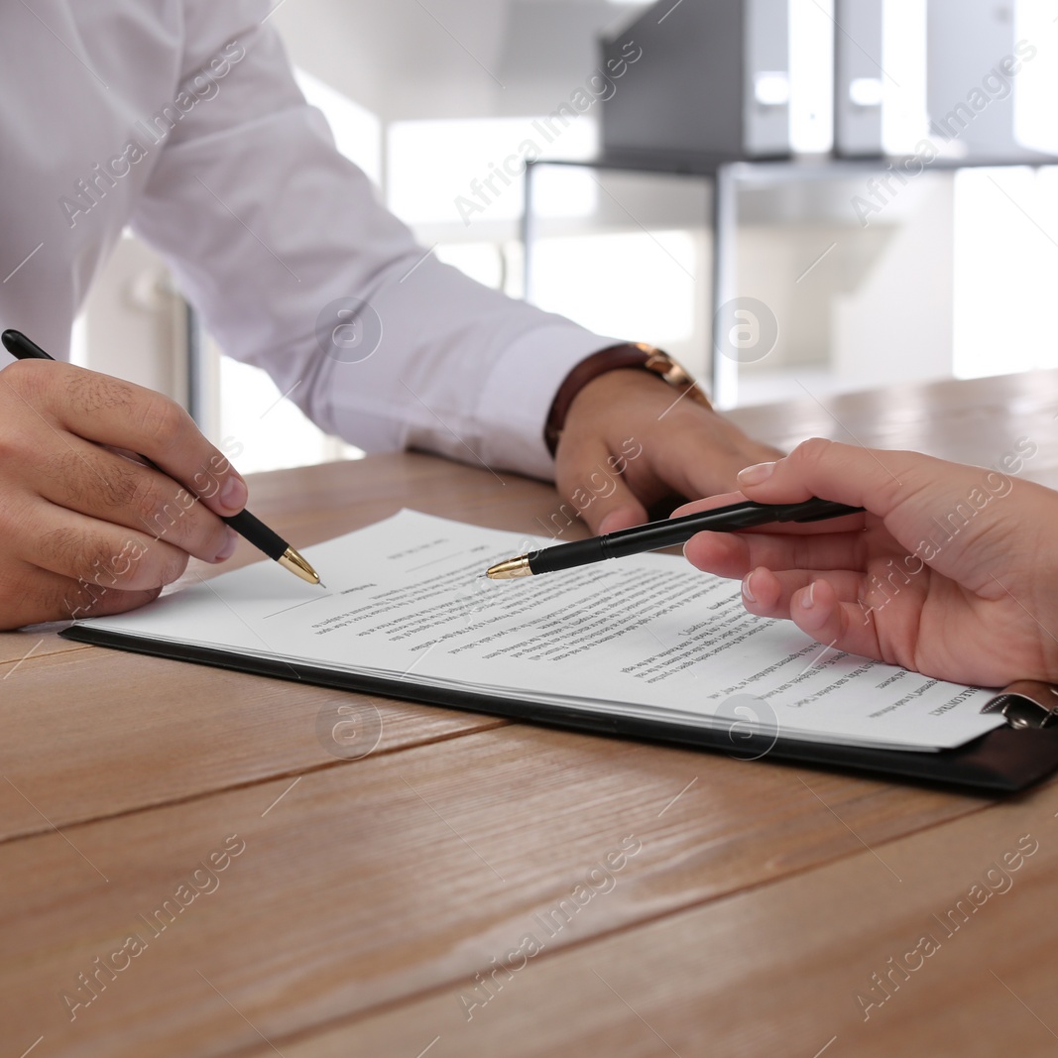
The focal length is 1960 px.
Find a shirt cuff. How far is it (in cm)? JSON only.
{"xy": [530, 396], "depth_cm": 79.2}
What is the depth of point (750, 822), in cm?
45.6
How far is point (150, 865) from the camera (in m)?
0.437
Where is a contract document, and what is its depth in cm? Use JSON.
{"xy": [547, 638], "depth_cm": 56.2}
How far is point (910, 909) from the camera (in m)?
0.423
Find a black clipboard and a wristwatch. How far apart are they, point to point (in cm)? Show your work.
Black clipboard: at (972, 761), depth ≈ 47.7 cm
Wristwatch: at (618, 364), depth ≈ 79.0 cm
Difference across the image ≈ 14.4 cm
Depth difference = 79.0 - 47.7 = 31.3 cm
Total distance = √(difference across the image² + depth difference²) = √(14.4² + 31.3²) = 34.5 cm
